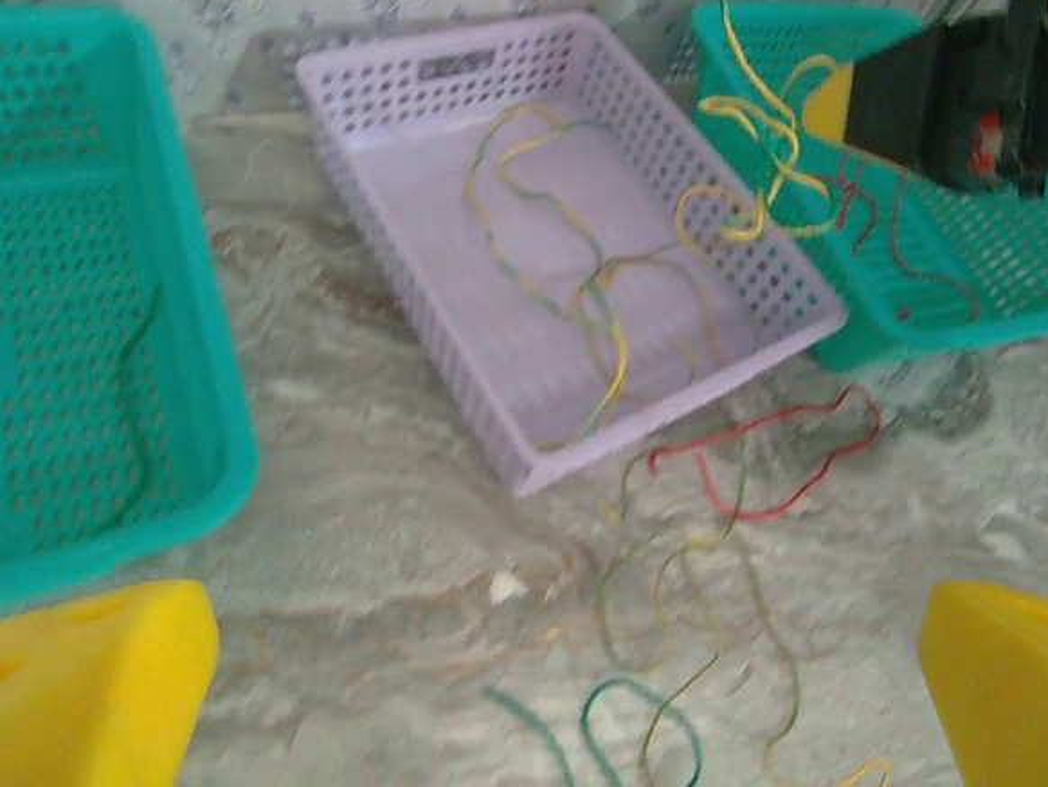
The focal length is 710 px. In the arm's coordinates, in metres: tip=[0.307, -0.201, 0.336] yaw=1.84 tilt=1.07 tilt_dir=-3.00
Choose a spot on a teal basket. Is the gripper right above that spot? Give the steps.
Teal basket: pixel (112, 443)
Going straight down, the gripper lands at: (418, 783)
Gap right in the picture ≈ -0.191 m
Gap up in the picture ≈ 0.158 m
Picture right, in the arm's axes = (cos(yaw), sin(yaw)) = (cos(1.84), sin(1.84)) = (-0.266, 0.964)
Picture up, in the arm's axes = (-sin(yaw), cos(yaw)) = (-0.964, -0.266)
Move = gap right · picture right + gap up · picture up = -0.191 · (-0.266, 0.964) + 0.158 · (-0.964, -0.266) = (-0.102, -0.226) m
Goal = tip + move = (0.307, -0.201) + (-0.102, -0.226) = (0.205, -0.427) m
Distance to move = √((-0.102)² + (-0.226)²) = 0.248 m
Lined up (within 0.02 m)? 0.248 ≥ 0.02, so no
